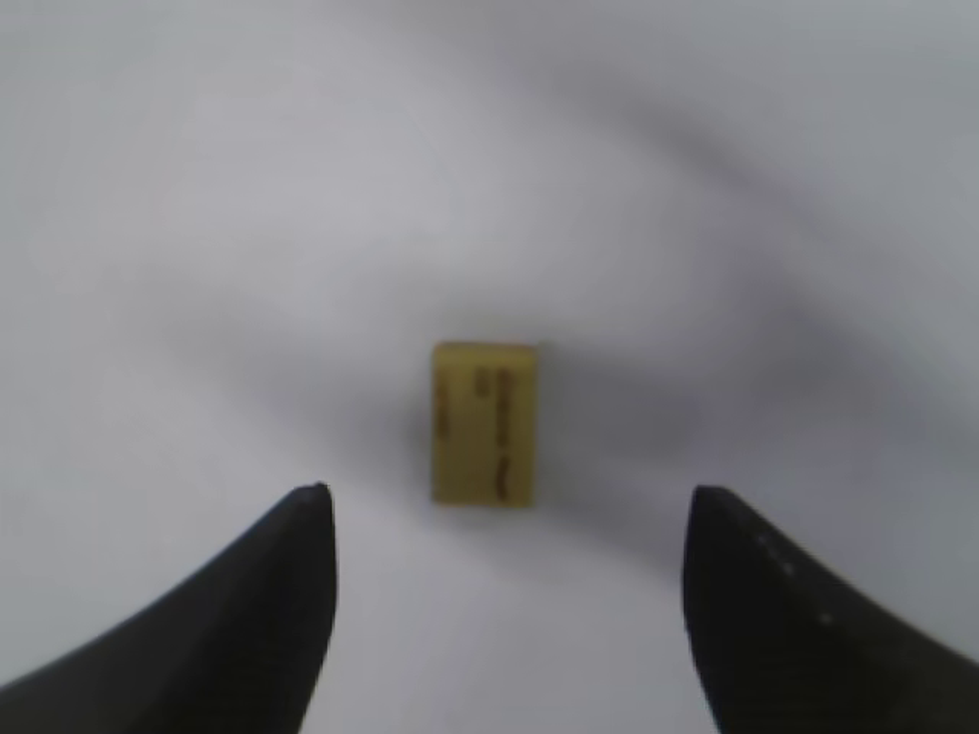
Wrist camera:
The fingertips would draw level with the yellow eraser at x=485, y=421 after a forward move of 3.2 centimeters.
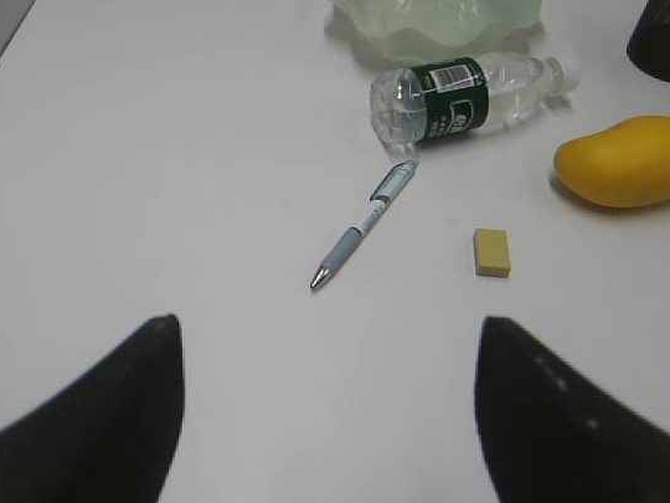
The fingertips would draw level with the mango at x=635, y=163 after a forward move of 30.4 centimeters.
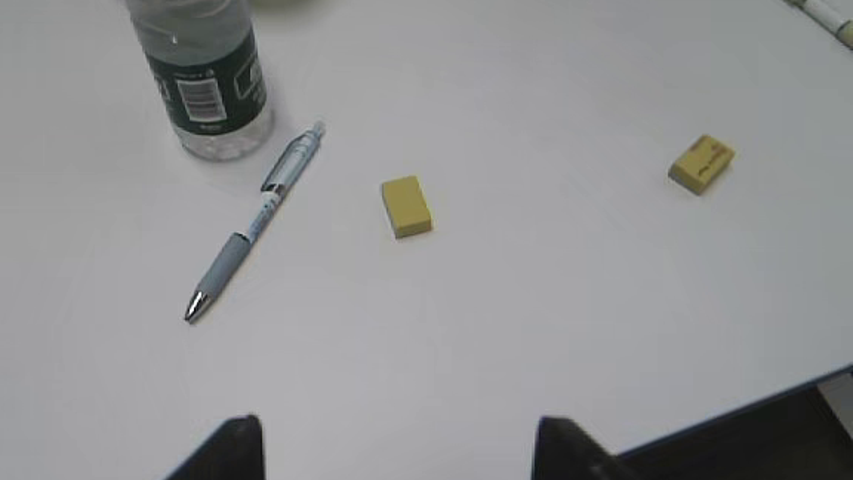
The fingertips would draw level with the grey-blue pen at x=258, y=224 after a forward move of 28.8 centimeters.
